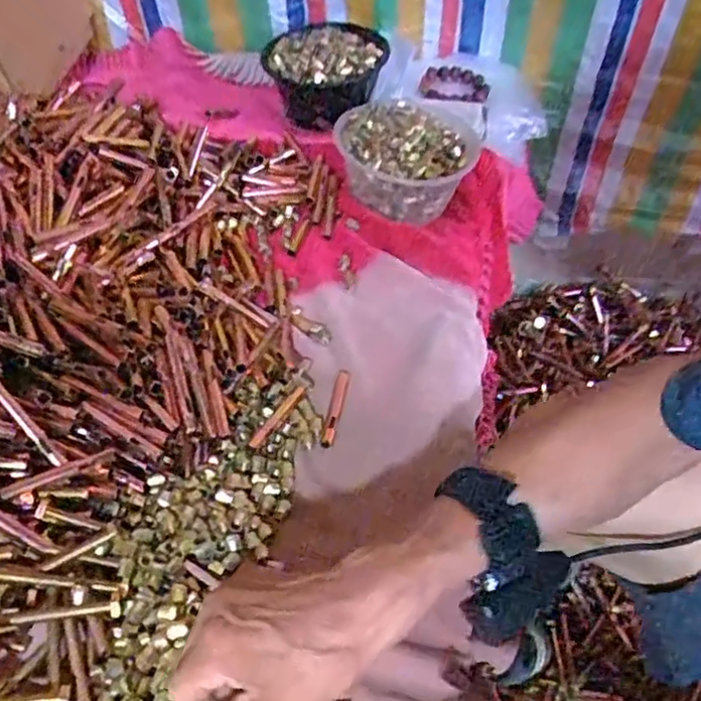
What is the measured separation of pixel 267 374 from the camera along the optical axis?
0.617 meters

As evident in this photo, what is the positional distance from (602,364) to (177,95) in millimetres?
812

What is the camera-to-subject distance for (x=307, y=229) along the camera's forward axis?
2.655ft

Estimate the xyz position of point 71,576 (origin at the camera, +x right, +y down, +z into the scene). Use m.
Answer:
(-0.205, 0.166, 0.479)

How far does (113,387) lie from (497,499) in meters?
0.336

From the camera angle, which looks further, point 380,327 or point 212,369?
point 380,327

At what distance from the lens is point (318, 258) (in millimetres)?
776

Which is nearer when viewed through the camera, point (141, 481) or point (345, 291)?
point (141, 481)

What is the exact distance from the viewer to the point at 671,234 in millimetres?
1245

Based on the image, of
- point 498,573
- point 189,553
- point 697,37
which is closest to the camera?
point 498,573

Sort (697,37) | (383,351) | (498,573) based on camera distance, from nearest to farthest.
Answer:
(498,573) → (383,351) → (697,37)

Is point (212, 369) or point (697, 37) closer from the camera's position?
point (212, 369)

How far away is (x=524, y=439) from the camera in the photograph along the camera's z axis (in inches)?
16.42

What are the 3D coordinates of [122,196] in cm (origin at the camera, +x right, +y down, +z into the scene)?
(-24.0, -16.0, 72.4)

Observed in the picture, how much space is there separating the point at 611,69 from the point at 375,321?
0.655 meters

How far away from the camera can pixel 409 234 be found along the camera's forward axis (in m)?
0.791

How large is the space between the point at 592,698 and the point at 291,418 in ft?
1.801

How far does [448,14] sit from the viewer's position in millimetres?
1033

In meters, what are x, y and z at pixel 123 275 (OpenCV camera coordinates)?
(-0.221, -0.072, 0.660)

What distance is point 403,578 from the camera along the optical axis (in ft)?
1.193

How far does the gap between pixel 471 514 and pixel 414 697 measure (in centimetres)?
15.3

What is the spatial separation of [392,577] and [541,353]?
89.1cm

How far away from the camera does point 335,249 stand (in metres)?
0.791
